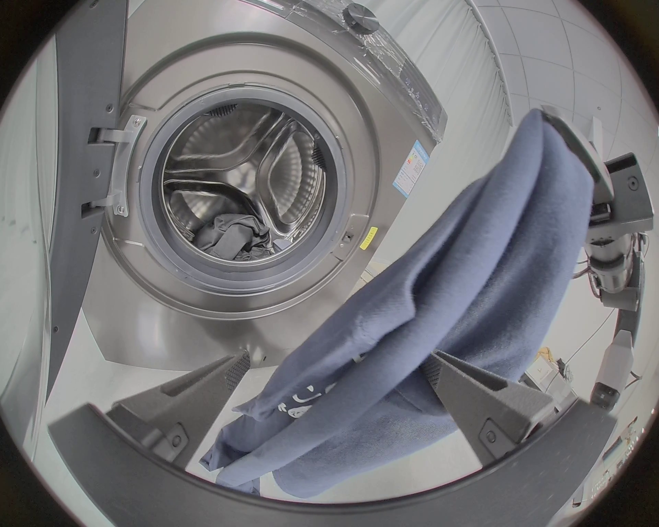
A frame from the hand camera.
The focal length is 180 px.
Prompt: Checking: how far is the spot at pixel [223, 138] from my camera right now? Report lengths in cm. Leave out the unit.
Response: 36.8

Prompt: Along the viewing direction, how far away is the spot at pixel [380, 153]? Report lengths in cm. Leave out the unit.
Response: 28.2

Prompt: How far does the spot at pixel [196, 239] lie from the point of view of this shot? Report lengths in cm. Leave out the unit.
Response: 42.1

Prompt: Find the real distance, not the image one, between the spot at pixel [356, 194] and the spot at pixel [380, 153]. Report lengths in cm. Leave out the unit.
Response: 8.8

